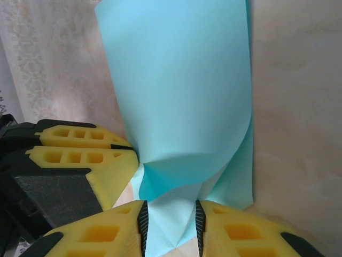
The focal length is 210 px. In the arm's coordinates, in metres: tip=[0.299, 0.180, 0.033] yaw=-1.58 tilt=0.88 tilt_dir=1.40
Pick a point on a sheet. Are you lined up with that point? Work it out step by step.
Sheet: at (176, 91)
Going straight down, the gripper lands at: (203, 192)
Error right in the picture: about -0.021 m
Error up in the picture: about 0.048 m
Picture right, in the arm's axes = (cos(yaw), sin(yaw)) = (cos(-1.58), sin(-1.58)) = (-0.009, -1.000)
Picture up, in the arm's axes = (-sin(yaw), cos(yaw)) = (1.000, -0.009)
Move = error right * picture right + error up * picture up = -0.021 * (-0.009, -1.000) + 0.048 * (1.000, -0.009) = (0.048, 0.021) m
New position = tip + move = (0.299, 0.180) + (0.048, 0.021) = (0.347, 0.201) m
Length of the move = sqrt(0.048^2 + 0.021^2) = 0.052 m
Lined up (within 0.02 m)? 0.052 >= 0.02, so no
